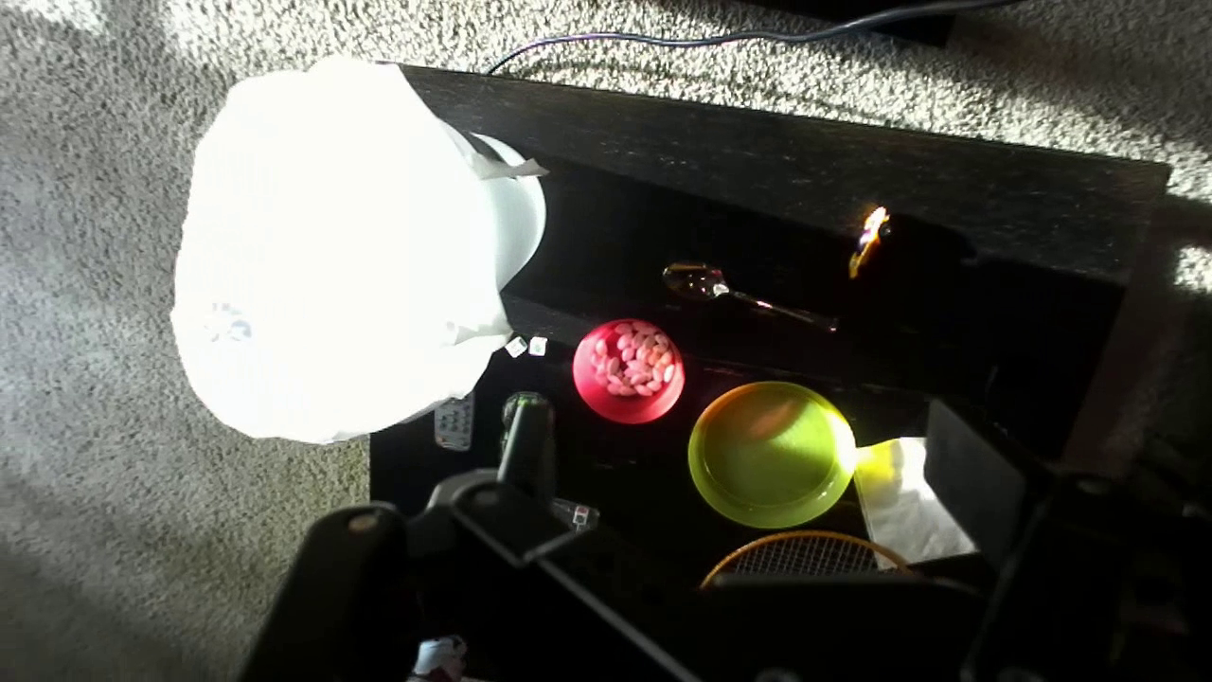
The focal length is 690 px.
Q1. Is the yellow-green bowl at column 772, row 437's width bigger than 100 mm?
A1. yep

